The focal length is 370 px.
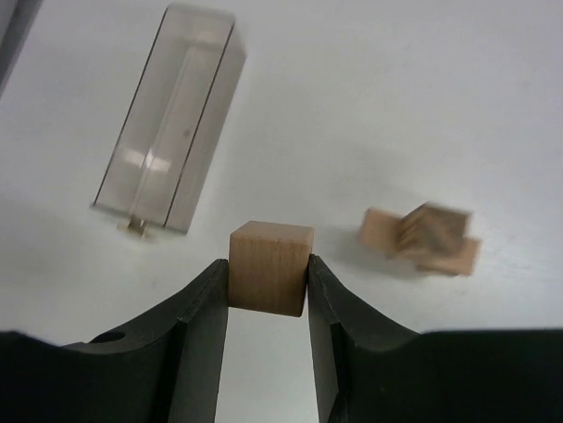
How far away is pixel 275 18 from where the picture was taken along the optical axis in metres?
0.43

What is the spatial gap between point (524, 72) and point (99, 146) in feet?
1.58

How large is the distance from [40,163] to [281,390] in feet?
1.26

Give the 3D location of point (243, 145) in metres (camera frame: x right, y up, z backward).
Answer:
(-0.043, 0.074, -0.411)

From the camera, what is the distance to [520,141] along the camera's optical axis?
1.226 feet

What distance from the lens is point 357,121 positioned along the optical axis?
399 mm

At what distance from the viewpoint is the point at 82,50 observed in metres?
0.46

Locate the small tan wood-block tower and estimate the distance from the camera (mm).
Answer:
(420, 238), 233 mm

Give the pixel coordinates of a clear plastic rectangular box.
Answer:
[168,150]

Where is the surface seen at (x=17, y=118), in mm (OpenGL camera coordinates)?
(-331, 117, -455)

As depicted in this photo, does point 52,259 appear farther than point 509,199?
Yes

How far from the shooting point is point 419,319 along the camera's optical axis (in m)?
0.36

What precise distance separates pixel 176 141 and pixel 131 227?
117 mm

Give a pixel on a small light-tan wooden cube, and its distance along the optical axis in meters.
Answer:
(270,260), 0.145 meters

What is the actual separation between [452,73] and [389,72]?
2.61 inches

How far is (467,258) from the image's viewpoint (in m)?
0.28

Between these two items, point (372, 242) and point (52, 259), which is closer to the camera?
point (372, 242)

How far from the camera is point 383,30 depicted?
0.41 m

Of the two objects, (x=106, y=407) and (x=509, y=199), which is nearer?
(x=106, y=407)

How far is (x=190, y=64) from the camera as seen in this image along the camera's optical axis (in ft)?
1.43
